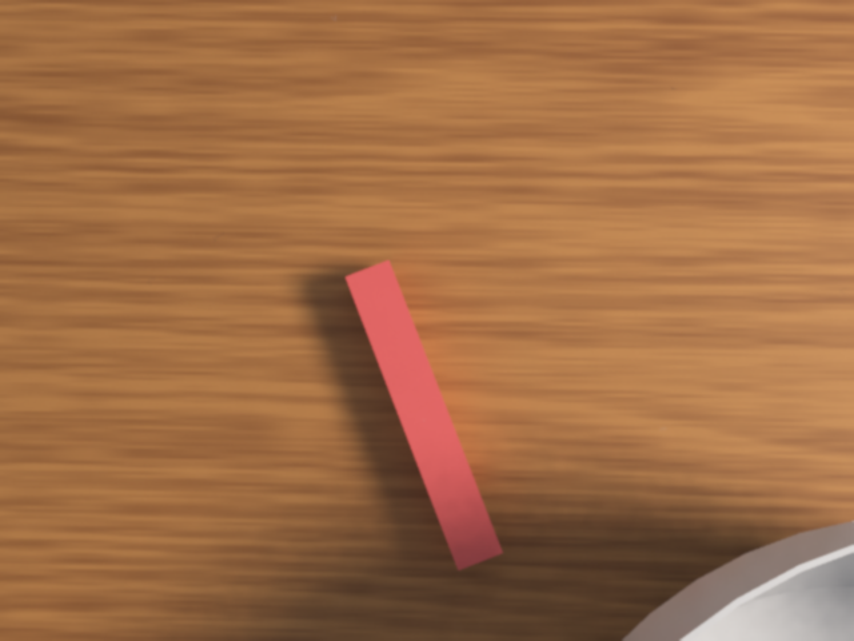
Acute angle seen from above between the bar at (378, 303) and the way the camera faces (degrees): 17 deg
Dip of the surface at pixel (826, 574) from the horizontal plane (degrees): 54 deg
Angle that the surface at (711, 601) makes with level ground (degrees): 88 deg
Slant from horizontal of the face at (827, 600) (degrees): 0 deg
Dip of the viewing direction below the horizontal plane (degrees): 86 deg
